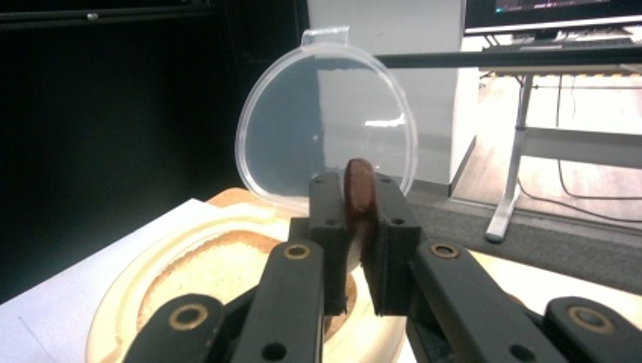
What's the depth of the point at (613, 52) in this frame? roughly 793 millimeters
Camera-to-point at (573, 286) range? roughly 398 millimeters
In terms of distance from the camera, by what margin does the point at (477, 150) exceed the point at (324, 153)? roughly 2145 millimeters
